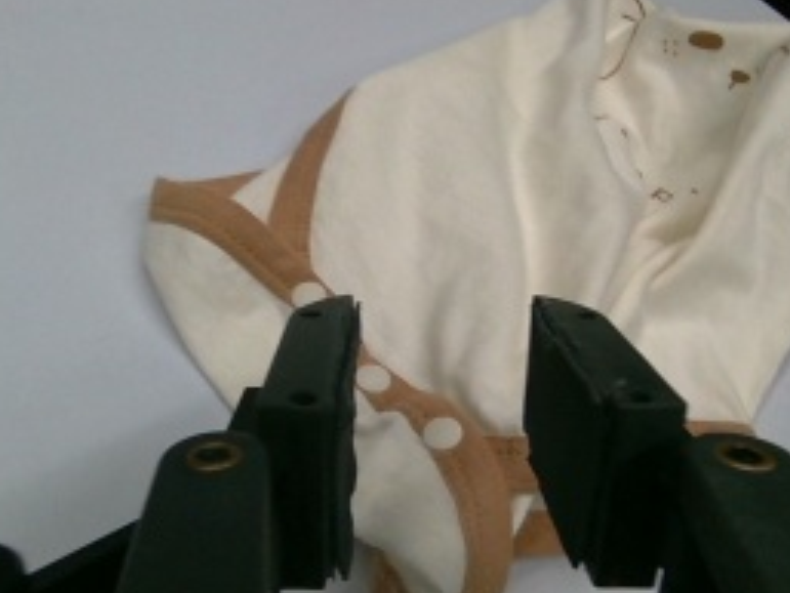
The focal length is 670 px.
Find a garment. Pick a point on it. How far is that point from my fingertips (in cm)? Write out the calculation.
Where the fingertips would meet: at (453, 388), depth: about 11.4 cm
Garment: at (548, 152), depth: about 23.0 cm
Ahead = object depth - fingertip depth = 23.0 - 11.4 = 11.6 cm
Right of the fingertips: about 4.3 cm
Down from the fingertips: about -7.4 cm
Straight-line distance = sqrt(ahead^2 + right^2 + down^2) = sqrt(11.6^2 + 4.3^2 + (-7.4)^2) = 14.4 cm
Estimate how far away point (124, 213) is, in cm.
18.4
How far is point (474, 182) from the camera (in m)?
0.21
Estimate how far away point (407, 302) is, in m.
0.19
